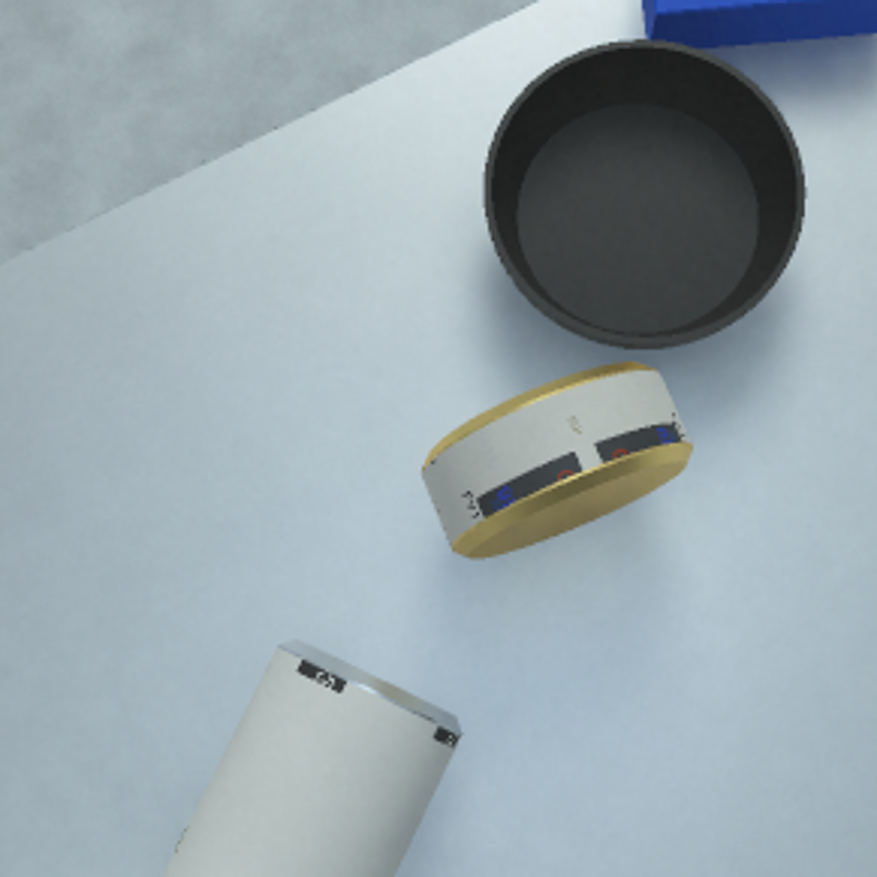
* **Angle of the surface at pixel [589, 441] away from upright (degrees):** 80 deg
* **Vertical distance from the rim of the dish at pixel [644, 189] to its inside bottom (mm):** 27 mm
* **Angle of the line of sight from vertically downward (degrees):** 12 deg
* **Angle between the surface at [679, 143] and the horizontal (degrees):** 0 deg
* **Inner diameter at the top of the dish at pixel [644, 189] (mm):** 105 mm
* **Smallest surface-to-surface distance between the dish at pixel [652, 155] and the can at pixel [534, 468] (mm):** 11 mm
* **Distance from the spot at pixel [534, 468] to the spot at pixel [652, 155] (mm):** 157 mm
